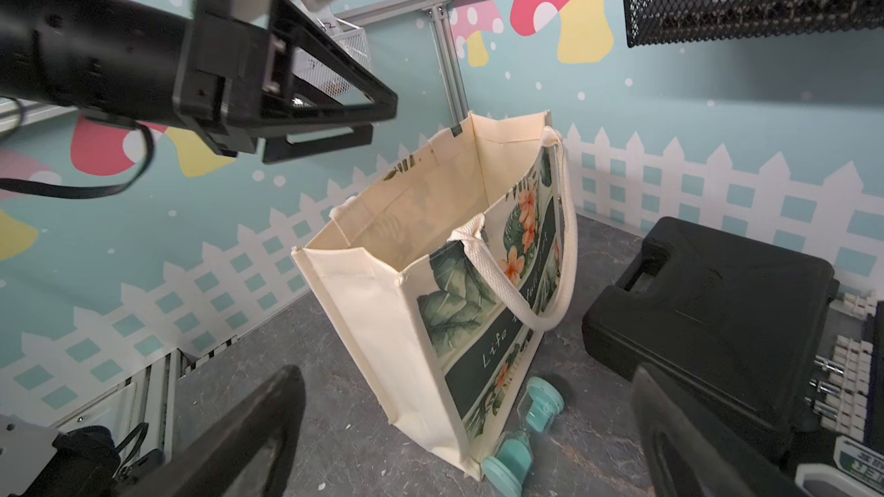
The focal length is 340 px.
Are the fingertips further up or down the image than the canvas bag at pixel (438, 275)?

In the image, the fingertips appear further down.

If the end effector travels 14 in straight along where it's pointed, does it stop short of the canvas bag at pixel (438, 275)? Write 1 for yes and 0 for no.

0

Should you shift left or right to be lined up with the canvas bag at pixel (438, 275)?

Looks like left.

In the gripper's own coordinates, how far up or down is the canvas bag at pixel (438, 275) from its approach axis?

It's 3.2 in down.

